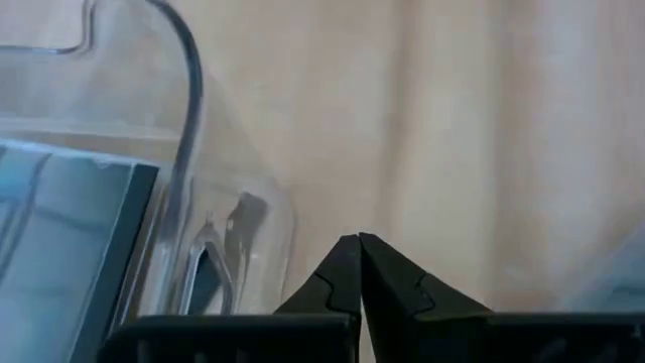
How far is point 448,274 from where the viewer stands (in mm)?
147

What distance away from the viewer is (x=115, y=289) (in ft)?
0.553

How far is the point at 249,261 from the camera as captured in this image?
0.541 feet

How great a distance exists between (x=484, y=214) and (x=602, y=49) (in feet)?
0.344

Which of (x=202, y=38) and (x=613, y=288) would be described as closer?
(x=613, y=288)

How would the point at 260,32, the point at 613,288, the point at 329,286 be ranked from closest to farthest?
the point at 329,286, the point at 613,288, the point at 260,32

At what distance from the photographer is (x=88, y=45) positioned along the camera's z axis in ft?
0.740

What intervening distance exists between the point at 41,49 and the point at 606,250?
1.181 feet

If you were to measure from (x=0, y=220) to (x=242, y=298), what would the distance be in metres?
0.152

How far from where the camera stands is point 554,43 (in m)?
0.167

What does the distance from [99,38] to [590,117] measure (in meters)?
0.302

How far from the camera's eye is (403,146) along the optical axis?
6.58 inches

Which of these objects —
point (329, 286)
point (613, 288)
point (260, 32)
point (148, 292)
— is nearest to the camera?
point (329, 286)

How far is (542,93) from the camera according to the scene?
6.36 inches

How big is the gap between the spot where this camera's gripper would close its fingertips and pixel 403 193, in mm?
60

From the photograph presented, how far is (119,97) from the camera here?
20.9cm

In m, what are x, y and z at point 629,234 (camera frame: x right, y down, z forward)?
(0.130, 0.021, 0.138)

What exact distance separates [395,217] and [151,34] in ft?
0.661

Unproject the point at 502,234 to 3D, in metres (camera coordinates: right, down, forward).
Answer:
(0.081, 0.023, 0.147)

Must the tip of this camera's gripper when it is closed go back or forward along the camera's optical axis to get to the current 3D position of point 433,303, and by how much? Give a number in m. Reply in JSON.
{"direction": "back", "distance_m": 0.048}

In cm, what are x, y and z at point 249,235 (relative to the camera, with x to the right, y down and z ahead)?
(-3.9, 2.6, 16.9)

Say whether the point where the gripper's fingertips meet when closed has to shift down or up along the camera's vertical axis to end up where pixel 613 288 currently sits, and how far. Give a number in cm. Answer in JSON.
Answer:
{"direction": "down", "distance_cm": 2.4}

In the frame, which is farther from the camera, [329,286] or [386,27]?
[386,27]

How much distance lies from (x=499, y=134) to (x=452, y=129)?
0.022 metres

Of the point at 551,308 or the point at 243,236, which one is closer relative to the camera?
the point at 551,308

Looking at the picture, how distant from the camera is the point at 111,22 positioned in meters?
0.229

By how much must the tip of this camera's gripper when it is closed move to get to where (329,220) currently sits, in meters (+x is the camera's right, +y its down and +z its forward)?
(-0.008, -0.001, 0.054)
